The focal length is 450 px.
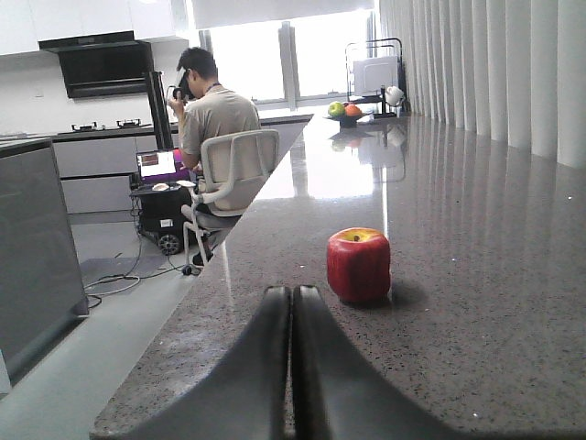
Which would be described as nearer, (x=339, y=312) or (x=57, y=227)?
(x=339, y=312)

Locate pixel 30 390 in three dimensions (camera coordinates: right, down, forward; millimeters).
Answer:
(-1050, 740, 1833)

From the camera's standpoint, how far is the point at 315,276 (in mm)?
521

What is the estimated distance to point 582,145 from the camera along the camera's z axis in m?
0.922

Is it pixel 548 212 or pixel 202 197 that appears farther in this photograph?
pixel 202 197

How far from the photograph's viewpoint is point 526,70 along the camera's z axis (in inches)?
45.87

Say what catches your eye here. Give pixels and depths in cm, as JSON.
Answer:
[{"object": "fruit bowl", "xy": [345, 111], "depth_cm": 230.0}, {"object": "counter", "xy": [476, 312], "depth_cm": 41.1}, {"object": "apple", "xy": [358, 266], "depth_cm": 42.0}]

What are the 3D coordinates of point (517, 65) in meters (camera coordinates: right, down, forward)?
(0.588, -0.366, 1.186)

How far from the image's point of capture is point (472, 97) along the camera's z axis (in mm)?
1649

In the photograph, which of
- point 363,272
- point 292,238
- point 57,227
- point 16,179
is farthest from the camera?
point 57,227

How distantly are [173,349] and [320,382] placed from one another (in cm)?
35.0

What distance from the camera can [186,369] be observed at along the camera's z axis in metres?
0.366

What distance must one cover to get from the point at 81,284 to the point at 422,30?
2.208 m

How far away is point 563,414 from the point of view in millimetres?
280

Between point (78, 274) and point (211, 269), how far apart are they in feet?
6.871

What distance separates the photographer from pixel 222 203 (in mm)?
2419

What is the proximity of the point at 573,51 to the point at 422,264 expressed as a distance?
0.638m

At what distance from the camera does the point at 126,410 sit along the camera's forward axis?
32.5cm
